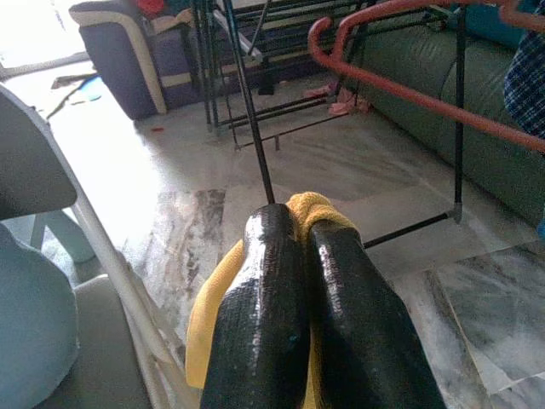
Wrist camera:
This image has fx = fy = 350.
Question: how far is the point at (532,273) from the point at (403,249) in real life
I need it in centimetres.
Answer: ~31.7 centimetres

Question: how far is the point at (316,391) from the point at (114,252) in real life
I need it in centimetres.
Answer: ~39.6 centimetres

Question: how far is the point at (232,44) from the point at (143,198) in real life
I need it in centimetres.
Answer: ~67.9 centimetres

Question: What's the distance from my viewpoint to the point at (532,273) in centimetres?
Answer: The point at (532,273) sits about 87.3 centimetres away.

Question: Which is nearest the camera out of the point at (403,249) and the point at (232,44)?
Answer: The point at (232,44) is in front.

